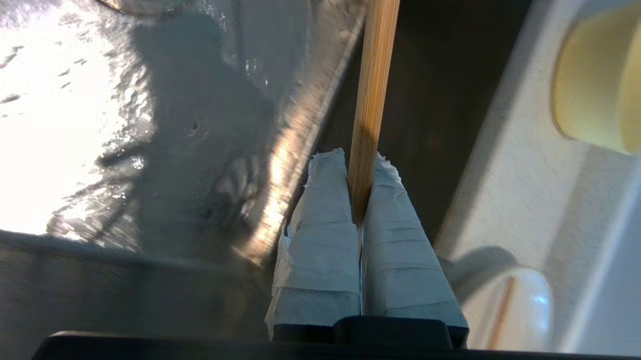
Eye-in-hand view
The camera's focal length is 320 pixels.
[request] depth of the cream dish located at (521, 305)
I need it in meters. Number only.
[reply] 0.284
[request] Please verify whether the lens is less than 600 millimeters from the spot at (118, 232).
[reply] yep
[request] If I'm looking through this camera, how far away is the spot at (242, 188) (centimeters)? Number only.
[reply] 37.1
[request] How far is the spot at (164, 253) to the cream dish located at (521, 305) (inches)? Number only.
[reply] 13.7
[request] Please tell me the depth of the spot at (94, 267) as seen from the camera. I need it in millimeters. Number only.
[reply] 306
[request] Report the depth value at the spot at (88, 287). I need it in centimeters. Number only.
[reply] 30.5
